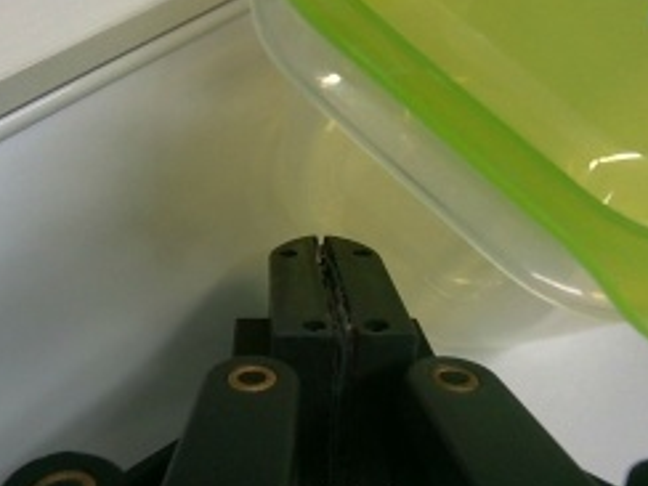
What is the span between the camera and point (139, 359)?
10.1 cm

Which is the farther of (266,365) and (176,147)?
(176,147)

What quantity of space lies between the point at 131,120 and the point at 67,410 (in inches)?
2.54

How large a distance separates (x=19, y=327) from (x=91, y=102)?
0.178 feet

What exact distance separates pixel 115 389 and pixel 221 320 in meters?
0.023

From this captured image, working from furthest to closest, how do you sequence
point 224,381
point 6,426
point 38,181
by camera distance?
point 38,181
point 6,426
point 224,381

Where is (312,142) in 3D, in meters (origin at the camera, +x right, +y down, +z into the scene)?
(-0.003, -0.022, 0.125)

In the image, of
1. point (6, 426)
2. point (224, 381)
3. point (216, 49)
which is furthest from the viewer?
point (216, 49)

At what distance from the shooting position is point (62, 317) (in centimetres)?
10.1

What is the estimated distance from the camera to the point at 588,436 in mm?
119

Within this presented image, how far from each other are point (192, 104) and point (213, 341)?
5.7 cm

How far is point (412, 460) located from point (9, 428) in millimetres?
66

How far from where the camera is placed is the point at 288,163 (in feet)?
0.396

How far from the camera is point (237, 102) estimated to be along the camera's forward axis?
137mm

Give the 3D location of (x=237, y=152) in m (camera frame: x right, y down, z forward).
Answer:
(-0.020, -0.020, 0.130)

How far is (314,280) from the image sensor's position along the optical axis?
0.091m

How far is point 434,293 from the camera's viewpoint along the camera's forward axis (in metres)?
0.114

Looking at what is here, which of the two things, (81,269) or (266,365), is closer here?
(266,365)

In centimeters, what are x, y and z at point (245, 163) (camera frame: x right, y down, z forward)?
(-1.8, -1.8, 12.9)

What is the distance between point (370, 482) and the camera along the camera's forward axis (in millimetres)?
81

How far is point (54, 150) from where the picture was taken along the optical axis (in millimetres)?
117

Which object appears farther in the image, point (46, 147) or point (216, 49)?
point (216, 49)

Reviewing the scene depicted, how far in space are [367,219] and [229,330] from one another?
0.117 ft
